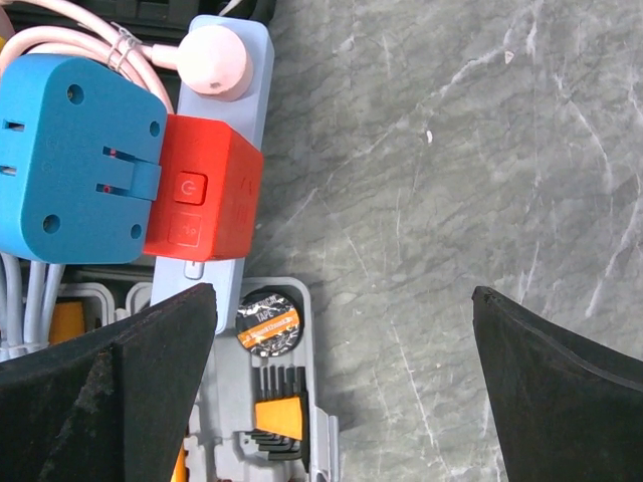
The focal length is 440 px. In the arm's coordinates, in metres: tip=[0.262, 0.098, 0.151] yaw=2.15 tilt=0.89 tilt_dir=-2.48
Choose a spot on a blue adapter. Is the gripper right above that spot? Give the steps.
Blue adapter: at (66, 161)
Going straight down, the gripper lands at: (374, 270)
Error right in the image ≈ -0.081 m
Error up in the image ≈ 0.043 m
Image right, in the arm's axes = (cos(yaw), sin(yaw)) = (cos(2.15), sin(2.15)) = (-0.547, 0.837)
Image up, in the arm's axes = (-sin(yaw), cos(yaw)) = (-0.837, -0.547)
Move = error right × image right + error up × image up = -0.081 × (-0.547, 0.837) + 0.043 × (-0.837, -0.547) = (0.008, -0.091) m
New position = tip + move = (0.262, 0.098) + (0.008, -0.091) = (0.270, 0.007) m
Length of the move = √(0.008² + (-0.091)²) = 0.091 m
Lined up (within 0.02 m)? 0.091 ≥ 0.02, so no
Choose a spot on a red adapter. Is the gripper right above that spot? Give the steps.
Red adapter: at (207, 191)
Going straight down, the gripper lands at: (374, 270)
Error right in the image ≈ -0.059 m
Error up in the image ≈ 0.040 m
Image right, in the arm's axes = (cos(yaw), sin(yaw)) = (cos(2.15), sin(2.15)) = (-0.547, 0.837)
Image up, in the arm's axes = (-sin(yaw), cos(yaw)) = (-0.837, -0.547)
Move = error right × image right + error up × image up = -0.059 × (-0.547, 0.837) + 0.040 × (-0.837, -0.547) = (-0.001, -0.071) m
New position = tip + move = (0.262, 0.098) + (-0.001, -0.071) = (0.261, 0.027) m
Length of the move = √((-0.001)² + (-0.071)²) = 0.071 m
Lined up (within 0.02 m)? 0.071 ≥ 0.02, so no
